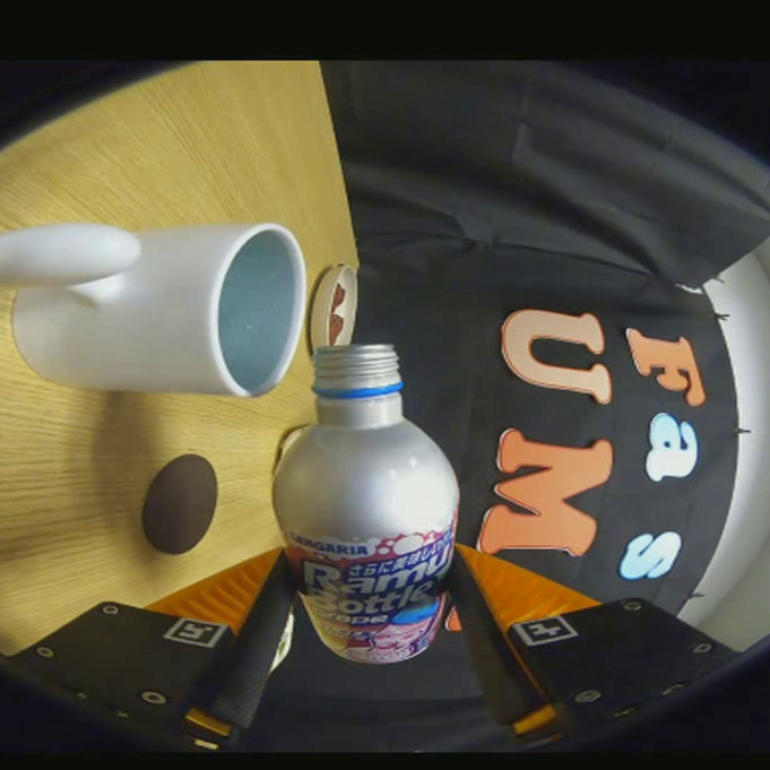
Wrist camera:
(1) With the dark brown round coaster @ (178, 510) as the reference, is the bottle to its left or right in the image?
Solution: Right.
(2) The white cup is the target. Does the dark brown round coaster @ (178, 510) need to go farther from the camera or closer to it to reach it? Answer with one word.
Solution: Closer.
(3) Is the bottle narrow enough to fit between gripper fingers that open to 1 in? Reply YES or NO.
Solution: NO.
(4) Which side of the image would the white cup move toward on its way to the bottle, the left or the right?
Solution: Right.
